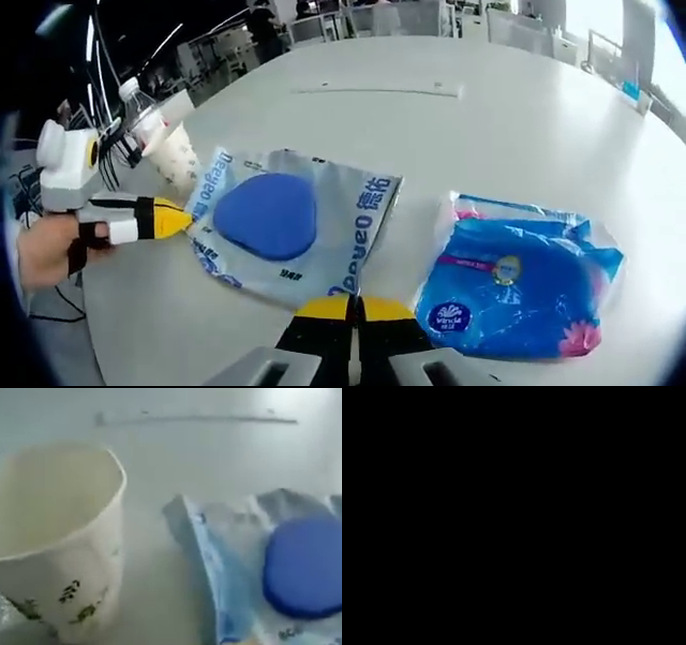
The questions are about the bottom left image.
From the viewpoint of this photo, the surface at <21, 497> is 10.9 cm away.
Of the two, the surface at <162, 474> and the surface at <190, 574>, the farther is the surface at <162, 474>.
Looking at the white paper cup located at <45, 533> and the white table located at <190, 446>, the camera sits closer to the white paper cup.
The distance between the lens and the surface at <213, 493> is 21.5 cm.
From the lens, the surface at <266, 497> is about 18.7 cm away.
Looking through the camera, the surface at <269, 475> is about 24.1 cm away.
